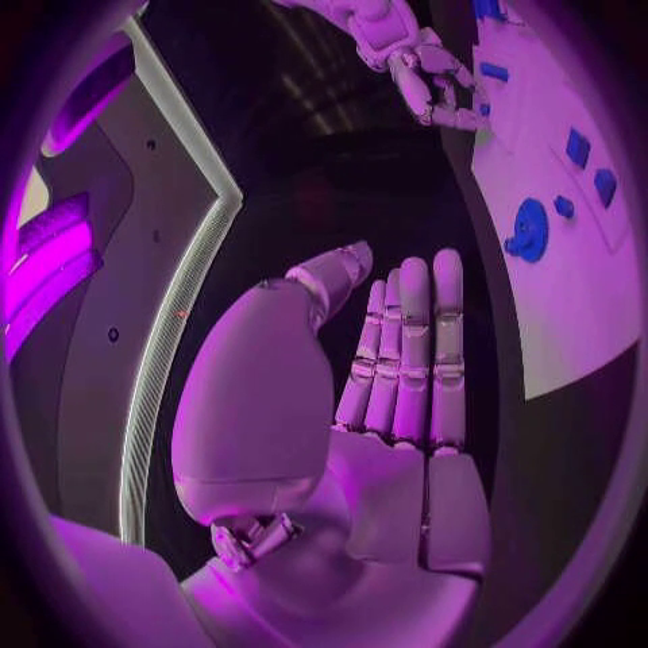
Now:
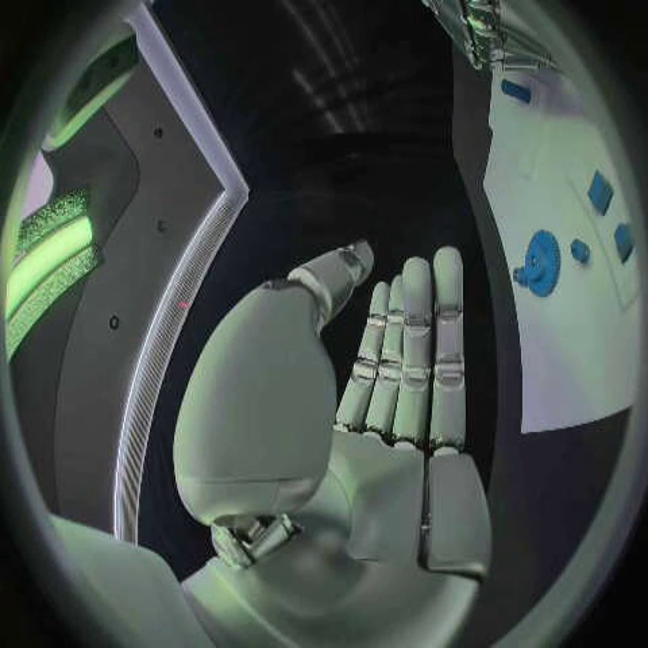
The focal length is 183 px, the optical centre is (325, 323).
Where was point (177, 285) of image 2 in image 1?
[175, 293]
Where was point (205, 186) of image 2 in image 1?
[200, 194]
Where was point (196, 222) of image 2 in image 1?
[191, 230]
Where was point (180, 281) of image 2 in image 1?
[177, 289]
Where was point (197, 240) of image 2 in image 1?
[193, 248]
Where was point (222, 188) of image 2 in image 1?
[216, 195]
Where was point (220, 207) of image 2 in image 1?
[215, 214]
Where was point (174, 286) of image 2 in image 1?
[173, 294]
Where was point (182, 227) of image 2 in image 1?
[178, 236]
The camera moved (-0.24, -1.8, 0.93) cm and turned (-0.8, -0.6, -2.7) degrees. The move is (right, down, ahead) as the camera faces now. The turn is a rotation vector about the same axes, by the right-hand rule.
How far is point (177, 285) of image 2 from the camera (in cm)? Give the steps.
Match in image 1: (175, 293)
Lens distortion: too large to triangulate
Estimated depth ~ 111.8 cm
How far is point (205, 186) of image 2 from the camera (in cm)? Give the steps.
Match in image 1: (200, 194)
Lens distortion: too large to triangulate
Estimated depth ~ 126.6 cm
